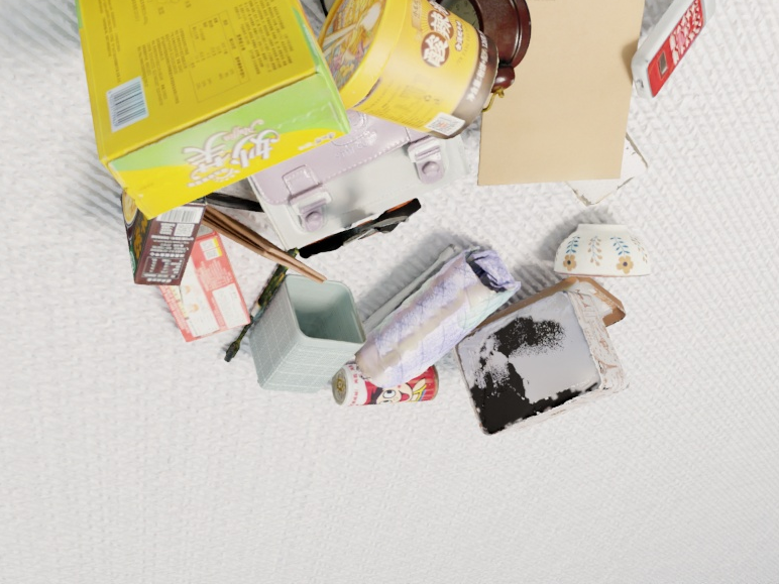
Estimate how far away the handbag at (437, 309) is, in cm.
108.8
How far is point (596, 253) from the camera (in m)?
1.082
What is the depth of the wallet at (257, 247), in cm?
89.8
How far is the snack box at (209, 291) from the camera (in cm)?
97.8
